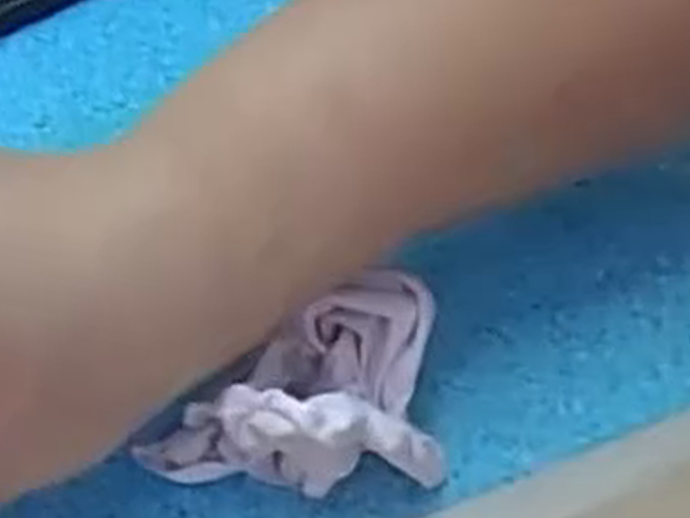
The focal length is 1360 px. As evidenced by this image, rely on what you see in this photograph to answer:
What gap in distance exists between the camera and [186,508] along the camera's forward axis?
0.30 meters

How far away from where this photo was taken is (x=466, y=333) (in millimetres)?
334

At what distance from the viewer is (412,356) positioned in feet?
0.98

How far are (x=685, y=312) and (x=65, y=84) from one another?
18.8 cm

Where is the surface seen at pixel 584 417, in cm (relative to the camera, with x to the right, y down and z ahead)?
(5.4, 3.6, 32.0)

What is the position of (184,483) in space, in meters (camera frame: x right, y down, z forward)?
(-0.035, 0.049, 0.297)

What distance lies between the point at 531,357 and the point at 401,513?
56 millimetres

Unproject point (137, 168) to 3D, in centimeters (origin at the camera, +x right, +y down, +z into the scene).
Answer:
(-4.2, -1.8, 27.5)

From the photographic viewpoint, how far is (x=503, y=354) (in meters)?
0.33

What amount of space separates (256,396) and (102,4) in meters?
0.20

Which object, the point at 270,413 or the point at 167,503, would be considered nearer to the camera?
the point at 270,413

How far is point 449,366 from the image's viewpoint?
1.073 feet

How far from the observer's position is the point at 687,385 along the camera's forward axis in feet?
1.07

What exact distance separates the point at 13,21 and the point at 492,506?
22.0 centimetres

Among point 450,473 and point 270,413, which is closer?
point 270,413

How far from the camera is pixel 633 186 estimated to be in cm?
36.9

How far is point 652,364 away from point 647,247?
3.9 cm

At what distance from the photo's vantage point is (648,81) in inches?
12.19

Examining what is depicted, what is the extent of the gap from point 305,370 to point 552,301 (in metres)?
0.07

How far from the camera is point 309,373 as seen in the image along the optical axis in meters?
0.31
